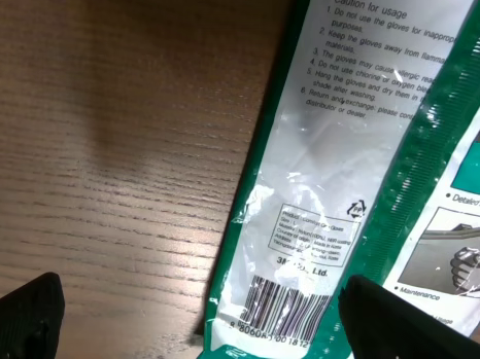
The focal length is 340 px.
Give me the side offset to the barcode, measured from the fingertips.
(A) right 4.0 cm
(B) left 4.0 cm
A
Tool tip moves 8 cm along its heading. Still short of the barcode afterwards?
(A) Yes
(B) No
B
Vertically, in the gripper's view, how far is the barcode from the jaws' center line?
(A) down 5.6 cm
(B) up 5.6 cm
A
